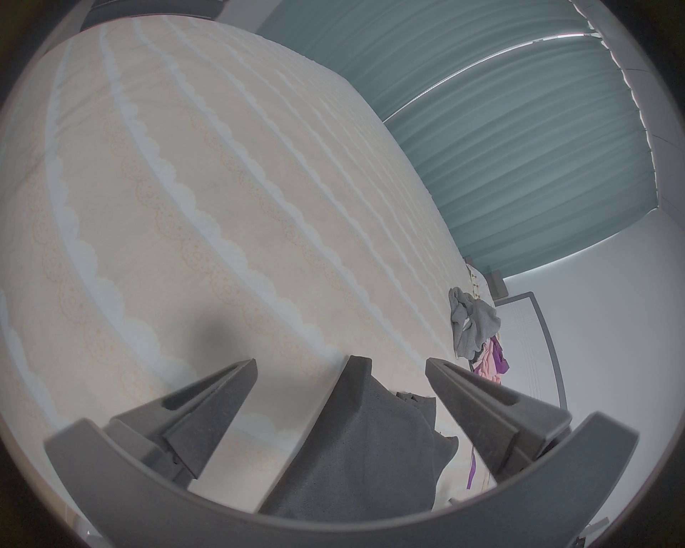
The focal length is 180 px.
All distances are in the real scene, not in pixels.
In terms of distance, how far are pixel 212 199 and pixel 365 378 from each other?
0.193 metres

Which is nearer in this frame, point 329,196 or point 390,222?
point 329,196

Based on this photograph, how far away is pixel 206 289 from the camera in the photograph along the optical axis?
0.099m

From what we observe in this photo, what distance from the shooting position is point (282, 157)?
183 millimetres

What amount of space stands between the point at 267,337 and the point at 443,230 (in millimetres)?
966

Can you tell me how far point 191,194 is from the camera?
0.104 metres

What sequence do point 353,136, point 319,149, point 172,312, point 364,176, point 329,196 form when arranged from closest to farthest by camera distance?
1. point 172,312
2. point 329,196
3. point 319,149
4. point 364,176
5. point 353,136

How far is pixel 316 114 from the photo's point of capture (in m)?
0.285

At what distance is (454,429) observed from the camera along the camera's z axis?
0.302m

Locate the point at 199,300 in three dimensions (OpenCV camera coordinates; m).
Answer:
(-0.085, 0.015, 0.094)

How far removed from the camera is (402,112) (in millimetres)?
1022

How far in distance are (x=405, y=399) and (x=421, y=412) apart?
6.2 cm

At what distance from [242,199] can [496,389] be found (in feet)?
0.629

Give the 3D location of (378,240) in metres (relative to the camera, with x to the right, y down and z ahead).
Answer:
(0.055, -0.052, 0.275)

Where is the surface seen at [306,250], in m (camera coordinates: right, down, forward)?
(-0.032, -0.022, 0.168)

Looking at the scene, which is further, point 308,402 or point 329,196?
point 329,196

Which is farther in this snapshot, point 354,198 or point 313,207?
point 354,198

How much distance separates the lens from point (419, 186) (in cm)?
80.1

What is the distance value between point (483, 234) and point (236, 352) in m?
1.786

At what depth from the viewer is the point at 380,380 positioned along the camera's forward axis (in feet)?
0.601

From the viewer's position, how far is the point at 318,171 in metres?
0.225

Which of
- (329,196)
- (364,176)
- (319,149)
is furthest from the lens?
(364,176)

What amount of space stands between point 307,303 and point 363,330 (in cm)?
7.2
